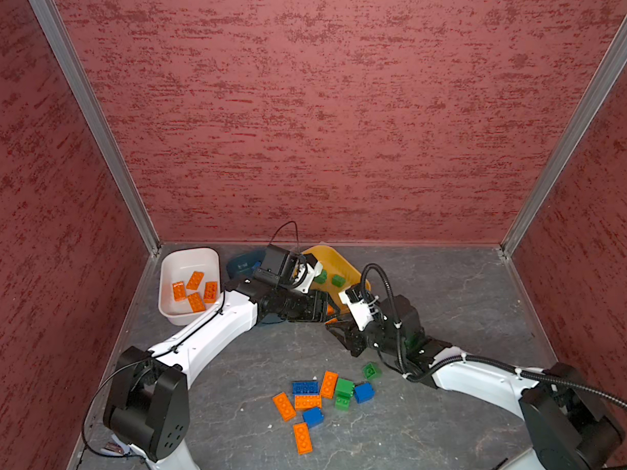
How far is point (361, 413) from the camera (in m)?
0.889
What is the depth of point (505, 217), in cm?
118.5
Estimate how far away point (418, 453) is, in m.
0.832
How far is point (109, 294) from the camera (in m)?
1.033
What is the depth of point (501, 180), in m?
1.073
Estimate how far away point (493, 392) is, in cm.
54.4
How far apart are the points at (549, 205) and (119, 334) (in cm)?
129.9
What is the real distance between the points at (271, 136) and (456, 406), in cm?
82.4
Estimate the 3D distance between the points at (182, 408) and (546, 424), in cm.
45.8
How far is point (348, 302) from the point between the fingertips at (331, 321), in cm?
11.2
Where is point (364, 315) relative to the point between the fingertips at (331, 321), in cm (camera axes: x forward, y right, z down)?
-9.1, 6.4, -2.3
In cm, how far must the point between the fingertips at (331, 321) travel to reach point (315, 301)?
12.3
